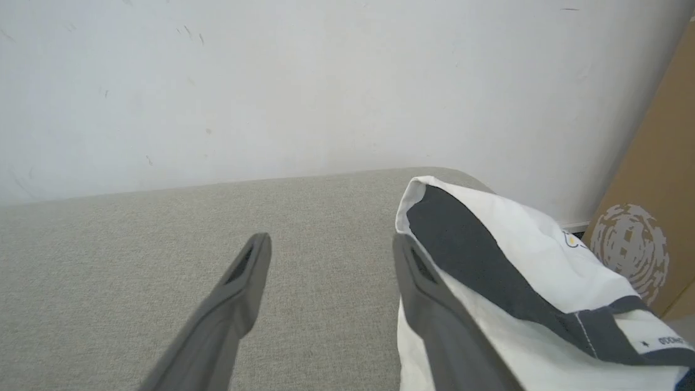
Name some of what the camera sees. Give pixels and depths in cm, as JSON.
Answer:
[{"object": "neck label", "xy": [661, 341], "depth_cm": 19.0}]

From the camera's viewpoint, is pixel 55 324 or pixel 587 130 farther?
pixel 587 130

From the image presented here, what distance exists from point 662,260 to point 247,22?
92.7 cm

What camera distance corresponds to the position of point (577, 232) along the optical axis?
859mm

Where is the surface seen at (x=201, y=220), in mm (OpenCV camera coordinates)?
(-175, 30, 357)

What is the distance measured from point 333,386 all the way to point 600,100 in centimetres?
79.0

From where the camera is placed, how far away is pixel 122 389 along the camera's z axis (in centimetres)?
18.9

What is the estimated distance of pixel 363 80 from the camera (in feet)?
1.849

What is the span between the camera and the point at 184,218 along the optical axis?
360mm

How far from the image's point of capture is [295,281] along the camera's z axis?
0.902 feet

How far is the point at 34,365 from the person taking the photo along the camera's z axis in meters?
0.196

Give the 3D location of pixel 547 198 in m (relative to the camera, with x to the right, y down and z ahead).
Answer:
(0.504, 0.009, 0.790)

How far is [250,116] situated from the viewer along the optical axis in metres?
0.562

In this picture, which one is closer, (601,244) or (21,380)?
(21,380)

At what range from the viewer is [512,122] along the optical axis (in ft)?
2.158

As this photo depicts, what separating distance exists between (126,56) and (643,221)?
3.470 ft

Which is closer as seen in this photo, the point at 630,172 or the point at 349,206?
the point at 349,206

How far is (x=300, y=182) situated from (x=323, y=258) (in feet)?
0.619
